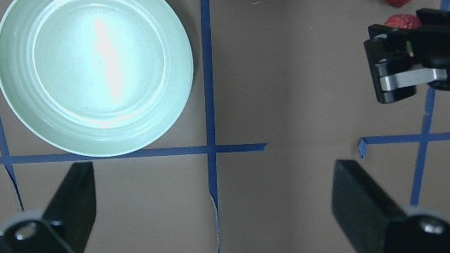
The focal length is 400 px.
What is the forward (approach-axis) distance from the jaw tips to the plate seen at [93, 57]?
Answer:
26 centimeters
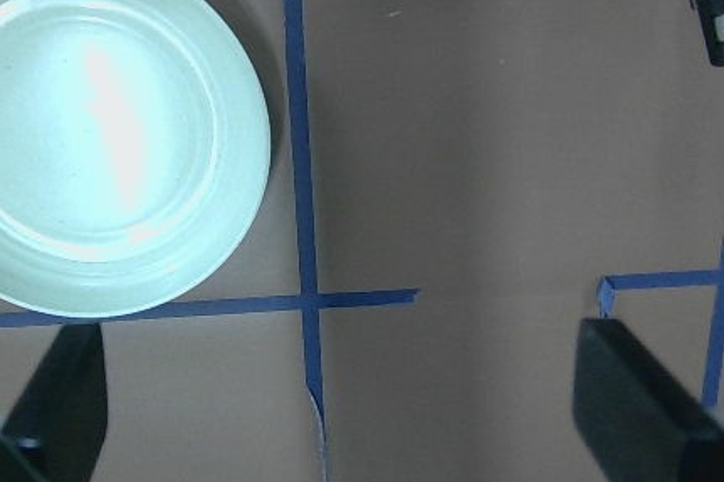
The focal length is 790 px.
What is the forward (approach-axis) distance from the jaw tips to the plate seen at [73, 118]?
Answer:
25 centimeters
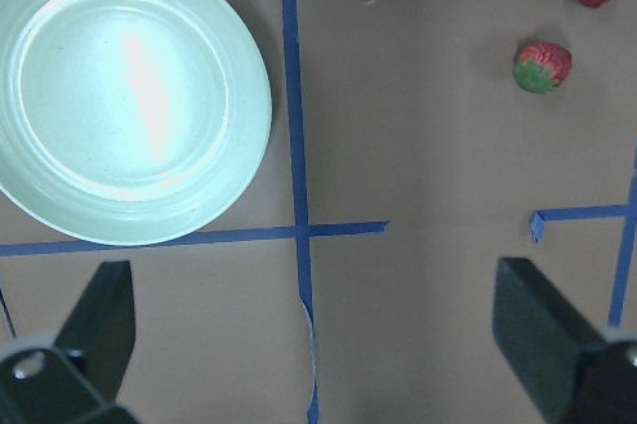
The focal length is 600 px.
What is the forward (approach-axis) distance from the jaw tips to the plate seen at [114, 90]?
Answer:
24 centimeters
